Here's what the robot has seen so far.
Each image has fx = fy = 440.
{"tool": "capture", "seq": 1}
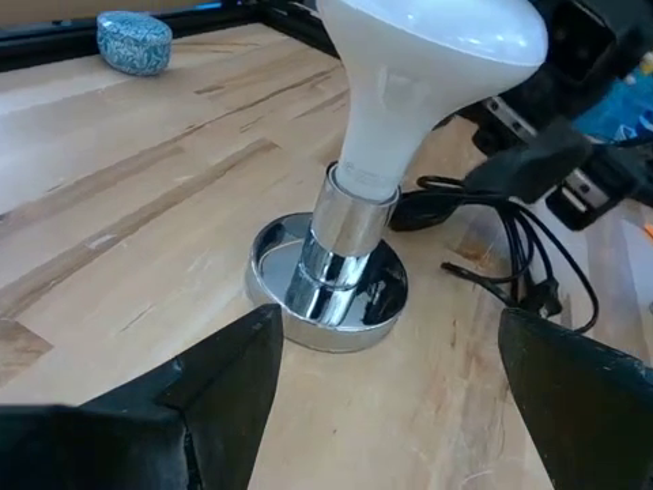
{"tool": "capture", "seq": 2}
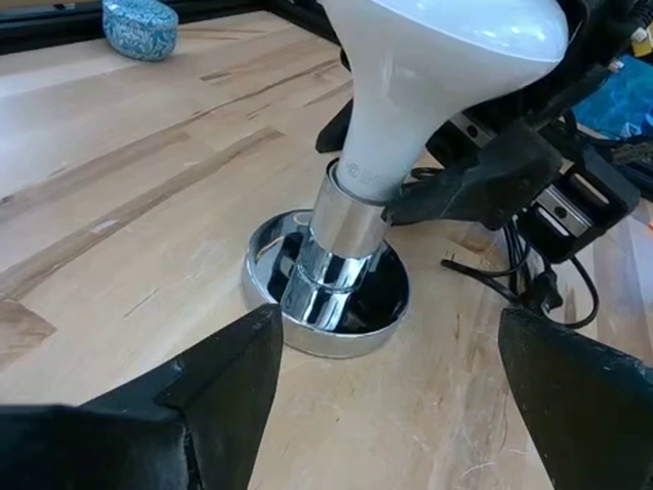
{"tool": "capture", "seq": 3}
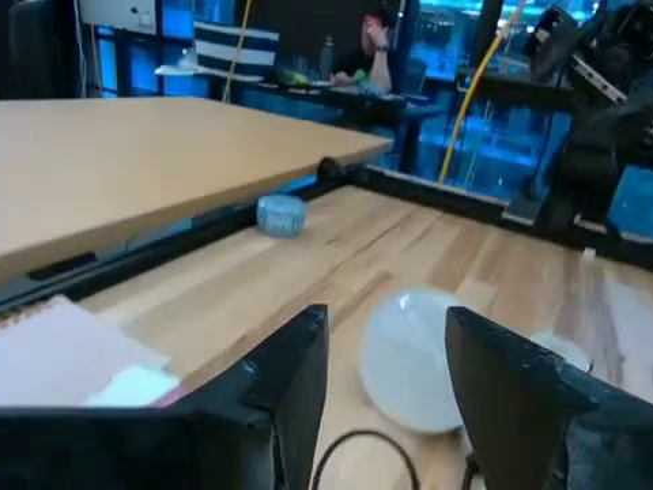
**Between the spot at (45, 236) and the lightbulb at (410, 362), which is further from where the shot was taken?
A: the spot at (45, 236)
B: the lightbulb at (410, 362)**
A

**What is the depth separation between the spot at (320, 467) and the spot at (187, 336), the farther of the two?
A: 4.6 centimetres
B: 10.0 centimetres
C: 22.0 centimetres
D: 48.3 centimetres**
B

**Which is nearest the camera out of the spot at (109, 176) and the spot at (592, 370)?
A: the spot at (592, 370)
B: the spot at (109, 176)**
A

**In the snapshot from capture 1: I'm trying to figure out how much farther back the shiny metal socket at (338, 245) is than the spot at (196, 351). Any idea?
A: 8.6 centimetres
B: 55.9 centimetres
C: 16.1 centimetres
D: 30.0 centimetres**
C

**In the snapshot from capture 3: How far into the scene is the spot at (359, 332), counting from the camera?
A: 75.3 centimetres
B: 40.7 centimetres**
B

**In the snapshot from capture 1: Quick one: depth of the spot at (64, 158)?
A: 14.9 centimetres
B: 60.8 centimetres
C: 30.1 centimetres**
C

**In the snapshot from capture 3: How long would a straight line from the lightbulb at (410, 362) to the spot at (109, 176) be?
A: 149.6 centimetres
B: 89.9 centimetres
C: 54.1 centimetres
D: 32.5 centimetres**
C

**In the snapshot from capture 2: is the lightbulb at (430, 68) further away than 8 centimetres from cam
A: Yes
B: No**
A

